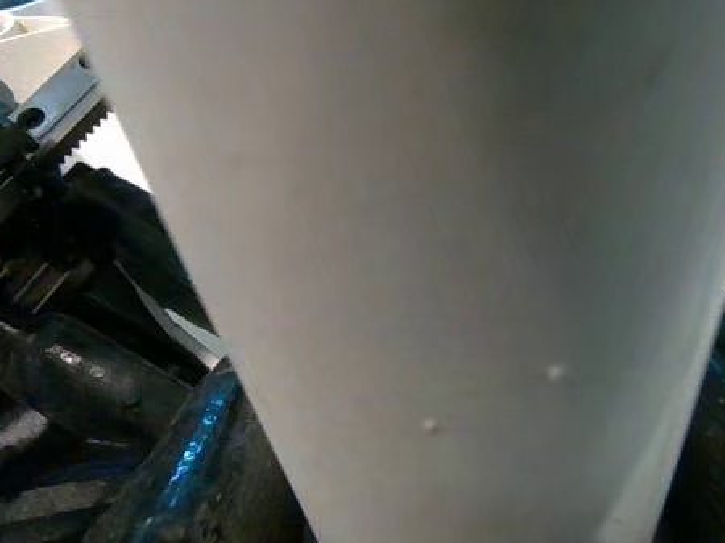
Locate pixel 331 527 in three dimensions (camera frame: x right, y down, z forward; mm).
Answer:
(-3, 25, 64)

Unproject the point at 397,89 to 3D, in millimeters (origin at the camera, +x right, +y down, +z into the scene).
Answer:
(3, -14, 49)

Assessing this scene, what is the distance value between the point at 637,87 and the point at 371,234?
0.03m

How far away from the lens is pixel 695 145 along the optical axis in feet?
0.18

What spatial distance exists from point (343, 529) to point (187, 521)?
0.57 inches

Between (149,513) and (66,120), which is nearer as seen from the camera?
(149,513)

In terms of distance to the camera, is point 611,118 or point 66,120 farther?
point 66,120

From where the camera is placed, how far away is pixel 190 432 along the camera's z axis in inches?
2.62

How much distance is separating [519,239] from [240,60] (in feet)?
0.09

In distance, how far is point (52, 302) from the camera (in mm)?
127

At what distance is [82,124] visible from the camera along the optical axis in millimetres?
130

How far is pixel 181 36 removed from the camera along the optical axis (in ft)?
0.16

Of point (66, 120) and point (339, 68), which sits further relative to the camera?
point (66, 120)

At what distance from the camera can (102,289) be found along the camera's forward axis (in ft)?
0.44

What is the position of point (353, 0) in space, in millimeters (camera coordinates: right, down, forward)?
(-1, -19, 46)

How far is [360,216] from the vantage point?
56 mm

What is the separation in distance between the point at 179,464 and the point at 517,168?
0.137 ft

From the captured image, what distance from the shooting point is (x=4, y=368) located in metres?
0.12

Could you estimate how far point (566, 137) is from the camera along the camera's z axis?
52 millimetres

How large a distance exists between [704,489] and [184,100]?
0.06 m
